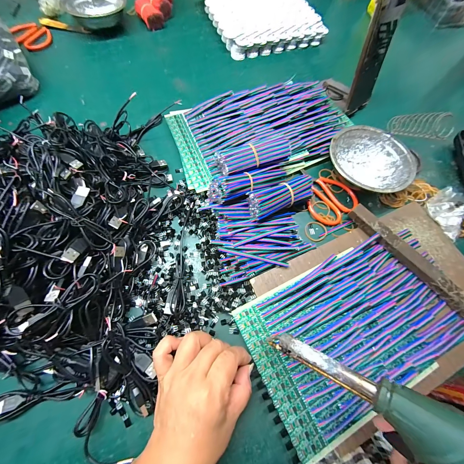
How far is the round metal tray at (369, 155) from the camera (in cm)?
35.6
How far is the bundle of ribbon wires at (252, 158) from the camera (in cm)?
32.9
